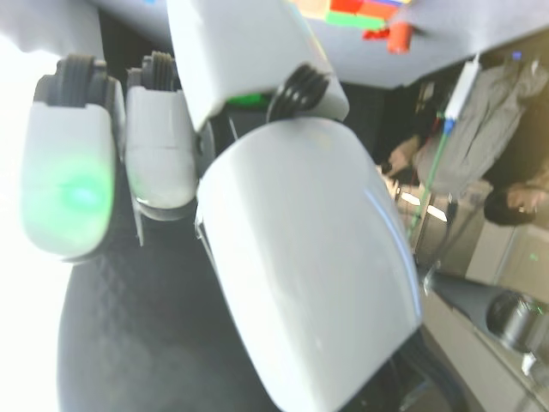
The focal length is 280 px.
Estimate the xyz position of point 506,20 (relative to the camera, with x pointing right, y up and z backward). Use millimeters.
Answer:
(259, 227, -285)

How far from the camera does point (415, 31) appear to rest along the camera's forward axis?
0.356 m

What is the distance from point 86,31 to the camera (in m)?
0.406

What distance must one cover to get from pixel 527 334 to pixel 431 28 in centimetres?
46.1

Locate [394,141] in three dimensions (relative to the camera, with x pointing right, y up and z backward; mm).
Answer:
(491, 333, -1130)

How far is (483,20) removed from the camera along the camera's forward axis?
0.295m

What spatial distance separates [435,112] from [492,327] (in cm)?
95.5

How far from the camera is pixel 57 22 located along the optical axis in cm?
34.6

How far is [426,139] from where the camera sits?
3.584ft

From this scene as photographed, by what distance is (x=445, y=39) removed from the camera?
36.3 centimetres

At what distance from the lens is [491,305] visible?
1.465 feet

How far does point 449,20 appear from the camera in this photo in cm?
31.1

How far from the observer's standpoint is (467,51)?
0.388m

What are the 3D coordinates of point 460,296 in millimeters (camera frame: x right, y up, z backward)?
(349, -143, -506)
